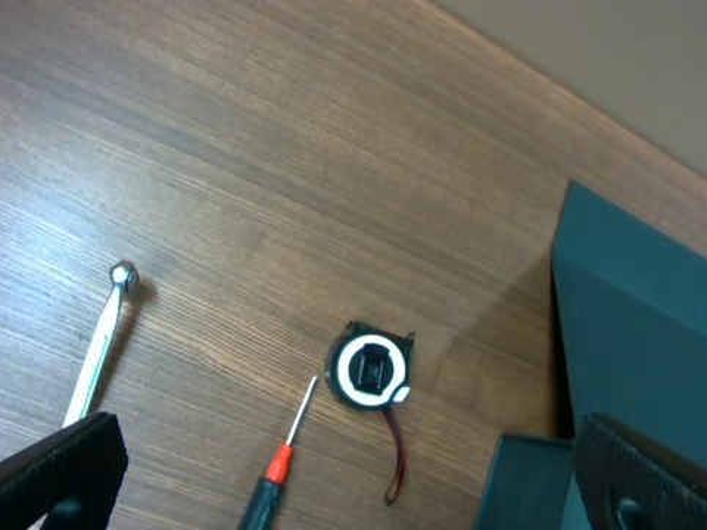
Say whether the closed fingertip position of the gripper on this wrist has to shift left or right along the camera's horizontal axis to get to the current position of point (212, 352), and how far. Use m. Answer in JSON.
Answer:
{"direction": "left", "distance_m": 0.093}

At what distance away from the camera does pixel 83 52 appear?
0.345 m

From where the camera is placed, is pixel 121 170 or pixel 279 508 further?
pixel 121 170

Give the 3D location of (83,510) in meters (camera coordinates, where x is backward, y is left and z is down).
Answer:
(-0.082, 0.047, 0.043)

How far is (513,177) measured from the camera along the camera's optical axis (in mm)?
427

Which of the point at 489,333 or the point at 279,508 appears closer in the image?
the point at 279,508

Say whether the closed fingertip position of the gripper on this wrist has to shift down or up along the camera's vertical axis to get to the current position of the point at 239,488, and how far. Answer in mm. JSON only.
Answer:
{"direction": "down", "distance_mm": 109}

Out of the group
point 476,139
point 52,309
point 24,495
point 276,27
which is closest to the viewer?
point 24,495

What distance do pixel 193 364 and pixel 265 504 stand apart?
0.326 ft

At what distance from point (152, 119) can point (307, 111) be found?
11.7 cm

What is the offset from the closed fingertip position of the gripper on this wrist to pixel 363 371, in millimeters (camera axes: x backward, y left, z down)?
(-212, -7, 35)

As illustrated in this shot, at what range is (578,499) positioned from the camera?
28.0cm

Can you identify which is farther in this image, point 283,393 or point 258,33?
point 258,33

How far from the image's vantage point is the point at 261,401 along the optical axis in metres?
0.321

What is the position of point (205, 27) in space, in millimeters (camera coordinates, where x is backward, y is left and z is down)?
(-377, 118, -189)

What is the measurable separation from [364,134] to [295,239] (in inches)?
4.32

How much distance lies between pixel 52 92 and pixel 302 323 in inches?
9.40

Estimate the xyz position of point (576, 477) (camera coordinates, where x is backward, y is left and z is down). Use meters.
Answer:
(-0.095, -0.045, 0.043)

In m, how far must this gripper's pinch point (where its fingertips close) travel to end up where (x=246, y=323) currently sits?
0.247

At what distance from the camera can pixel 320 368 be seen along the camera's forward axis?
33.8cm

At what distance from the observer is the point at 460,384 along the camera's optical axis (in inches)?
14.36

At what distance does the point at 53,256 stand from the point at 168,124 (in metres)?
0.122

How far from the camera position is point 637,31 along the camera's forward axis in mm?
400

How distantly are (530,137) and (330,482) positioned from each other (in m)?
0.344

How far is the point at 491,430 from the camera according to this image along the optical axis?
0.363 m

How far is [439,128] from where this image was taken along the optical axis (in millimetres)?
417

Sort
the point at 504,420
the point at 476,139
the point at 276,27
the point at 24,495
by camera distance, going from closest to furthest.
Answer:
the point at 24,495
the point at 504,420
the point at 276,27
the point at 476,139
